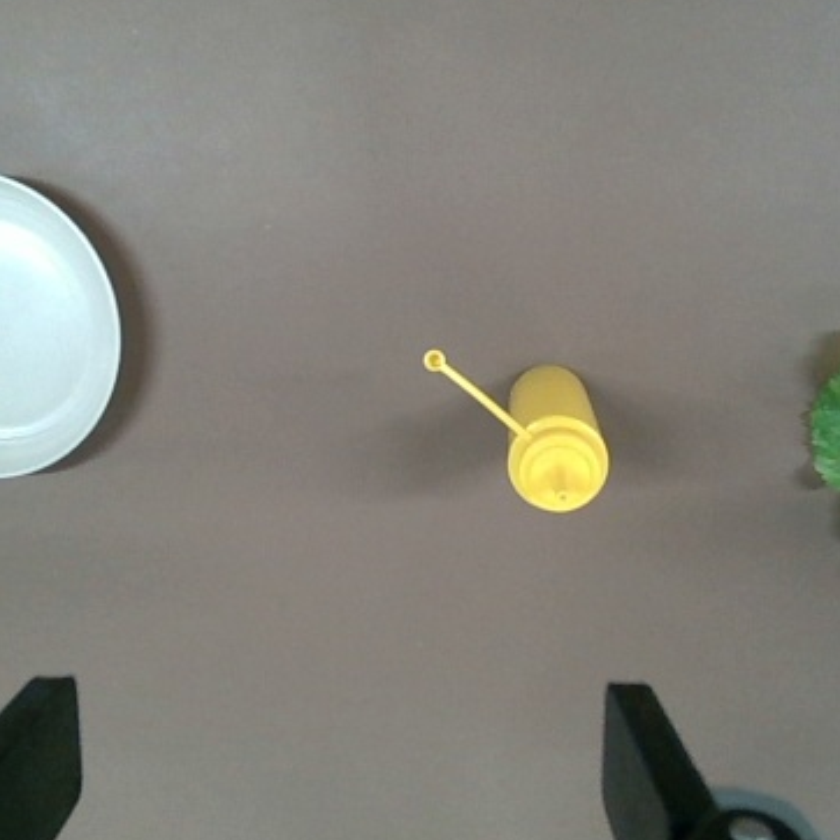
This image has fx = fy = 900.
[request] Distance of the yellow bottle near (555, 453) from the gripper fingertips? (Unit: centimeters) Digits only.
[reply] 26.6
